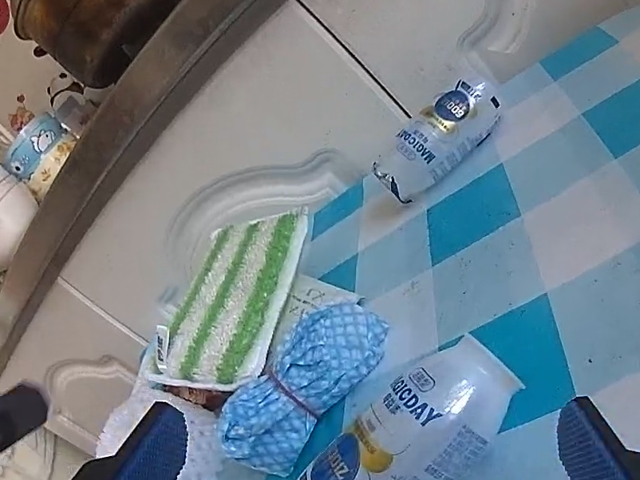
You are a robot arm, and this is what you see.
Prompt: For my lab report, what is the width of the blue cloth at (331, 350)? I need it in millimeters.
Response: roughly 37 mm

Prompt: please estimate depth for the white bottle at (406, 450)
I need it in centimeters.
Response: roughly 15.0 cm

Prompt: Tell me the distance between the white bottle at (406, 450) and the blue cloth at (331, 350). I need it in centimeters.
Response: roughly 8.8 cm

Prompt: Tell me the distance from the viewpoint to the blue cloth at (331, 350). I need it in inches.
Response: roughly 9.0 in

